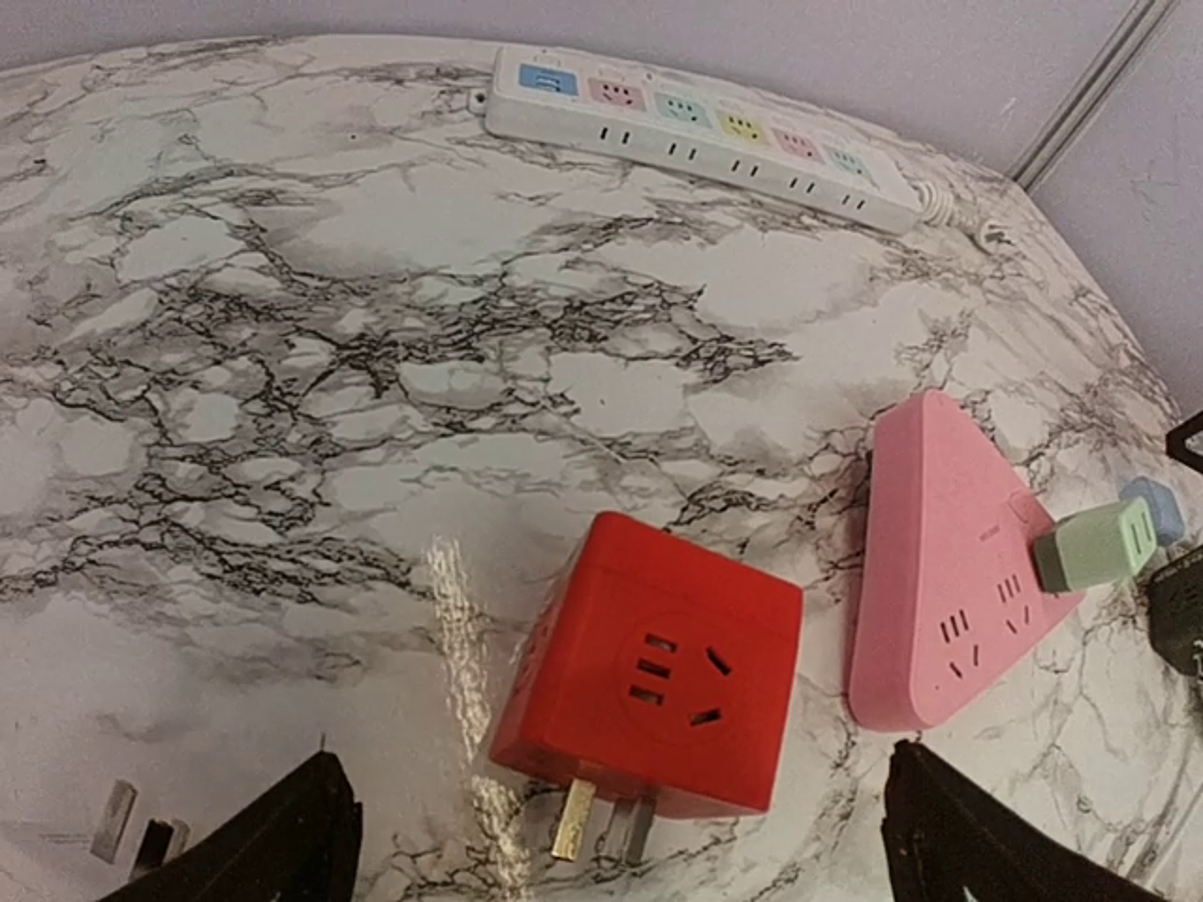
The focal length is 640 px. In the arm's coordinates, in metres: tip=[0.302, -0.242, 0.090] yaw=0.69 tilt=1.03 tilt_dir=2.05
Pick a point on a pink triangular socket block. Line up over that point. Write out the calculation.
Pink triangular socket block: pixel (953, 606)
Where the gripper would land: (526, 806)
Offset right in the image ≈ 0.141 m
Offset up in the image ≈ 0.058 m
Image right, in the arm's axes = (cos(yaw), sin(yaw)) = (cos(0.69), sin(0.69)) = (0.771, 0.637)
Image up, in the arm's axes = (-sin(yaw), cos(yaw)) = (-0.637, 0.771)
Move = offset right × image right + offset up × image up = 0.141 × (0.771, 0.637) + 0.058 × (-0.637, 0.771) = (0.072, 0.135) m
Goal = tip + move = (0.302, -0.242) + (0.072, 0.135) = (0.374, -0.107) m
Distance to move = √(0.072² + 0.135²) = 0.153 m
Lined up to begin with (within 0.02 m)? 0.153 ≥ 0.02, so no
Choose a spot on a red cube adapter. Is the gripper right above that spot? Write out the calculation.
Red cube adapter: pixel (649, 699)
Where the gripper would land: (526, 806)
Offset right in the image ≈ 0.016 m
Offset up in the image ≈ 0.022 m
Image right, in the arm's axes = (cos(yaw), sin(yaw)) = (cos(0.69), sin(0.69)) = (0.771, 0.637)
Image up, in the arm's axes = (-sin(yaw), cos(yaw)) = (-0.637, 0.771)
Move = offset right × image right + offset up × image up = 0.016 × (0.771, 0.637) + 0.022 × (-0.637, 0.771) = (-0.002, 0.027) m
Goal = tip + move = (0.302, -0.242) + (-0.002, 0.027) = (0.300, -0.215) m
Distance to move = √((-0.002)² + 0.027²) = 0.027 m
Lined up (within 0.02 m)? 0.027 ≥ 0.02, so no
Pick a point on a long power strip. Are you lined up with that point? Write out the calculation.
Long power strip: pixel (566, 98)
Where the gripper would land: (526, 806)
Offset right in the image ≈ -0.007 m (measured in the arm's xy plane; from this camera angle, the point appears right of the landing spot)
Offset up in the image ≈ 0.336 m
Image right, in the arm's axes = (cos(yaw), sin(yaw)) = (cos(0.69), sin(0.69)) = (0.771, 0.637)
Image up, in the arm's axes = (-sin(yaw), cos(yaw)) = (-0.637, 0.771)
Move = offset right × image right + offset up × image up = -0.007 × (0.771, 0.637) + 0.336 × (-0.637, 0.771) = (-0.219, 0.255) m
Goal = tip + move = (0.302, -0.242) + (-0.219, 0.255) = (0.083, 0.013) m
Distance to move = √((-0.219)² + 0.255²) = 0.336 m
Lined up (within 0.02 m)? 0.336 ≥ 0.02, so no
